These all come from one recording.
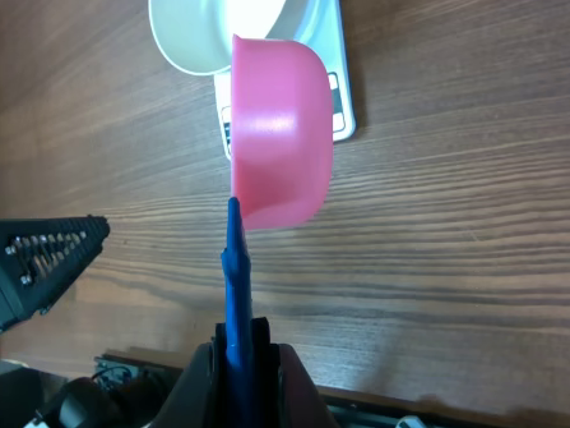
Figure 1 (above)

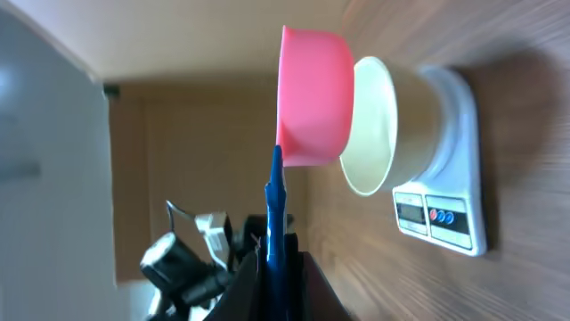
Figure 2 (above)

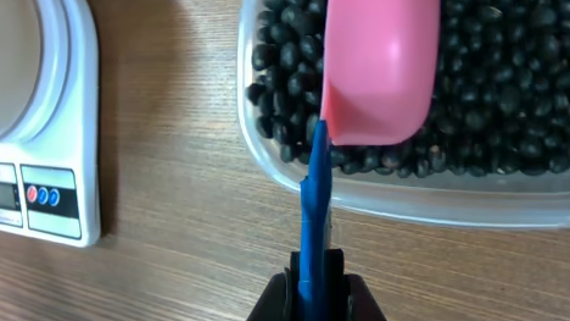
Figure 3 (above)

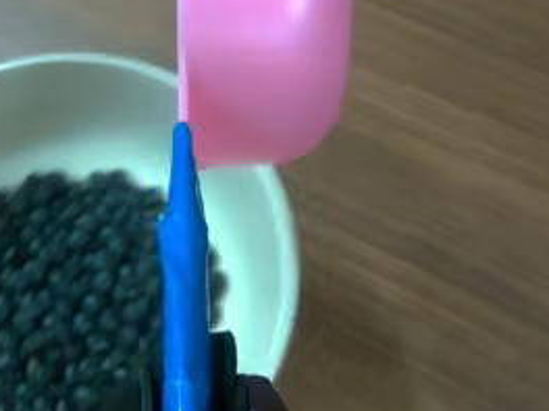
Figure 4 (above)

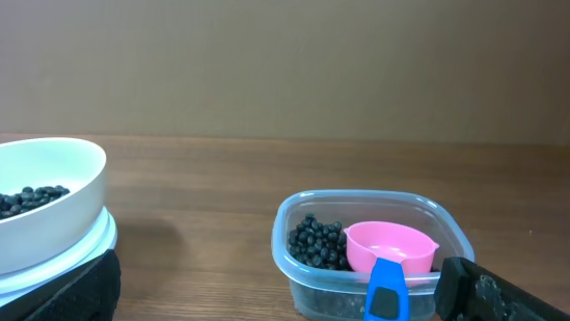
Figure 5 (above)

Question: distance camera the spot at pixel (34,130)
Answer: 25.6 inches

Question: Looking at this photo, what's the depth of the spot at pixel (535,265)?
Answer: 14.0 inches

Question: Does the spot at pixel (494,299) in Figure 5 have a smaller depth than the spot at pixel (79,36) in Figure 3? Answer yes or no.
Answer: yes

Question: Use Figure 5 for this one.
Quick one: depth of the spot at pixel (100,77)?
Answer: 23.5 inches

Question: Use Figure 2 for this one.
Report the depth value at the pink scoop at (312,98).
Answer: 5.1 inches

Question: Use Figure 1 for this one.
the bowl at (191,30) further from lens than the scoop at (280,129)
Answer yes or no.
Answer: yes

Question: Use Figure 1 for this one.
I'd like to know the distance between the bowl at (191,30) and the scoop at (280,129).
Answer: 13.7 inches

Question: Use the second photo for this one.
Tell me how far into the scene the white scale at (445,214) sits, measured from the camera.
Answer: 13.0 inches

